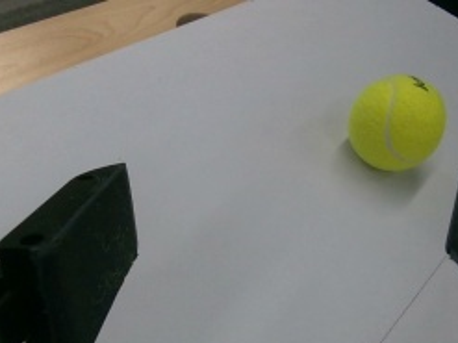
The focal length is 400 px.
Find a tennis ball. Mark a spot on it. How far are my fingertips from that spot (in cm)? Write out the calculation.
Where the fingertips would meet: at (284, 205), depth ~ 10.8 cm
Tennis ball: at (395, 115), depth ~ 25.9 cm
Ahead = object depth - fingertip depth = 25.9 - 10.8 = 15.1 cm
Right of the fingertips ~ 7.8 cm
Down from the fingertips ~ -6.4 cm
Total distance = sqrt(ahead**2 + right**2 + down**2) = sqrt(15.1**2 + 7.8**2 + (-6.4)**2) = 18.2 cm
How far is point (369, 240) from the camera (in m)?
0.27
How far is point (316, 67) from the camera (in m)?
0.37
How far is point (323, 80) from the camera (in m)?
0.36
